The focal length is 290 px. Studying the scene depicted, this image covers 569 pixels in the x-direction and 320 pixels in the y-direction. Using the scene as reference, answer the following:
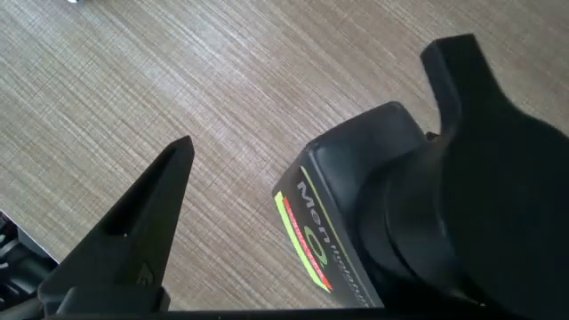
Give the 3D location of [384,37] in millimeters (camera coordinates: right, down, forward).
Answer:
(65, -78, 187)

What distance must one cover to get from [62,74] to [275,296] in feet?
0.638

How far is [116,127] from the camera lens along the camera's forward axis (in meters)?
0.185

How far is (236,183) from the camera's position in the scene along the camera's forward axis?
0.611 ft

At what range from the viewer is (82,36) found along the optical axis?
0.187m

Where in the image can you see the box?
(353,204)

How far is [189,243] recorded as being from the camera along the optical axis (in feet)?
0.590

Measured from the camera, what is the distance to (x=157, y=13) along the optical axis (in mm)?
188

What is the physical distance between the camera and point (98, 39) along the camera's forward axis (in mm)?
188

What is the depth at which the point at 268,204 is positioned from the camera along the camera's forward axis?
0.609 feet

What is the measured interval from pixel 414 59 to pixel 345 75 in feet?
0.151

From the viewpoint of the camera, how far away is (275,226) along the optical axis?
0.601 ft

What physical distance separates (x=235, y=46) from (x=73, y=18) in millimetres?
105

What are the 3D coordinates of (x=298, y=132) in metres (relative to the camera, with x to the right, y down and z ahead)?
(0.009, -0.017, 0.188)

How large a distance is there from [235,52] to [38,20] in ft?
0.414
